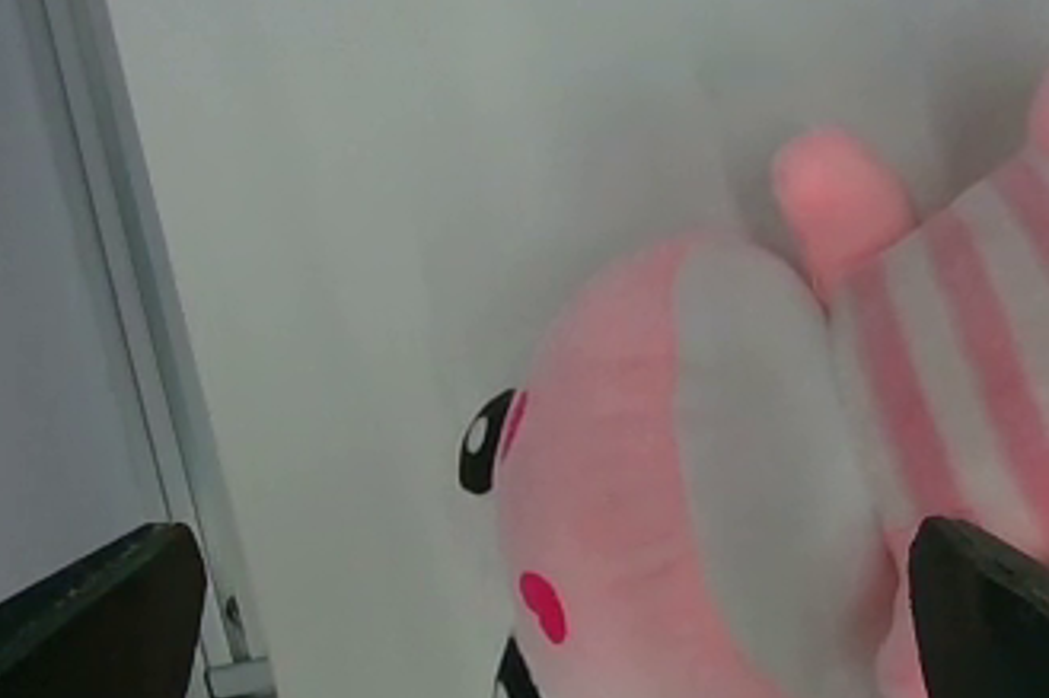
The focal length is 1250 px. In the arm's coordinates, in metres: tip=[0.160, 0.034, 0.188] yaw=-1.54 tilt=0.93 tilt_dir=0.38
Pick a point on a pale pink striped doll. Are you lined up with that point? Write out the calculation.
Pale pink striped doll: pixel (1047, 361)
Going straight down, the gripper lands at: (774, 485)
Error right in the image ≈ 0.048 m
Error up in the image ≈ 0.024 m
Image right, in the arm's axes = (cos(yaw), sin(yaw)) = (cos(-1.54), sin(-1.54)) = (0.031, -1.000)
Image up, in the arm's axes = (-sin(yaw), cos(yaw)) = (1.000, 0.031)
Move = error right · image right + error up · image up = 0.048 · (0.031, -1.000) + 0.024 · (1.000, 0.031) = (0.025, -0.047) m
Target = tip + move = (0.160, 0.034) + (0.025, -0.047) = (0.185, -0.013) m
Length of the move = √(0.025² + (-0.047)²) = 0.053 m
Lined up (within 0.02 m)? 0.053 ≥ 0.02, so no
